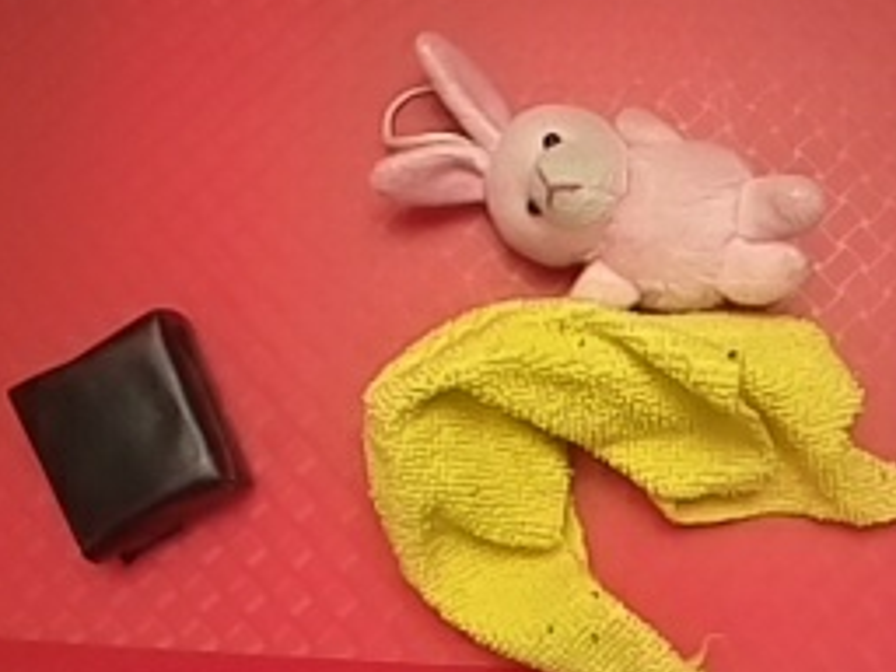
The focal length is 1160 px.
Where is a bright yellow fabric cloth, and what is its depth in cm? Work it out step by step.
Location: (722, 411)
Endpoints: (448, 619), (790, 319)
Size in the image = √((790 - 448)² + (619 - 319)²) = 455 px
Actual size ≈ 10.3 cm
Depth = focal length × actual size / size in the image = 1160 × 10.3 / 455 = 26.3 cm
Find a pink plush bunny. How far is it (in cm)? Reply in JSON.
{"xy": [670, 218], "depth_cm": 25.6}
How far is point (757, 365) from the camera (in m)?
0.256
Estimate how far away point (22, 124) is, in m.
0.299
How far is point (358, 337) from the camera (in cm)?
28.7
